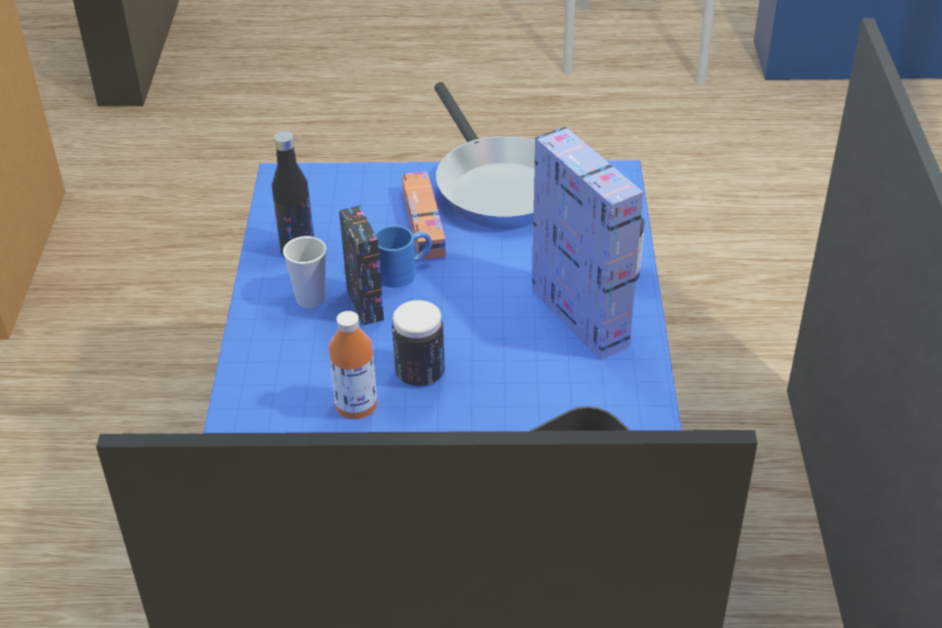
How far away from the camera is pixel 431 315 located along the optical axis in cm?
198.4

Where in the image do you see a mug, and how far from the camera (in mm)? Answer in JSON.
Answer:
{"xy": [398, 254], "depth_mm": 2163}

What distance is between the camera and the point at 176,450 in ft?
4.83

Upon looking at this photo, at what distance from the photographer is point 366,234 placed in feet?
6.72

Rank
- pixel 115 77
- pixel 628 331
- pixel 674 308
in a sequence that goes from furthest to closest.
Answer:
pixel 115 77, pixel 674 308, pixel 628 331

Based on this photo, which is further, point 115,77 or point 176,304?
point 115,77

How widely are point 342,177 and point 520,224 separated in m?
0.36

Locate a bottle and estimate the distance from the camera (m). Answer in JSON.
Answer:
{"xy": [289, 193], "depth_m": 2.172}

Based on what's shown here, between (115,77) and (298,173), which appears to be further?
(115,77)

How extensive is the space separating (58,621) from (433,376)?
0.95m

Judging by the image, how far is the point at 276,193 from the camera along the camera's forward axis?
7.153 ft

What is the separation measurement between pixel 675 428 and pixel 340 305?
0.58 metres

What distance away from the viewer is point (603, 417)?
1932 mm

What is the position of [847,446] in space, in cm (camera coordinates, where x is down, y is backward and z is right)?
(23.8, -239.7, 67.3)

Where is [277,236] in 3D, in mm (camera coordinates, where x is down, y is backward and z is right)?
(-133, -2313, -334)

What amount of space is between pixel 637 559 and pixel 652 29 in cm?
270.4

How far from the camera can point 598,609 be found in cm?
166.3

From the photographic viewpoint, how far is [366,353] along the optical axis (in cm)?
191.4

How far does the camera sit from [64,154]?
357.9cm
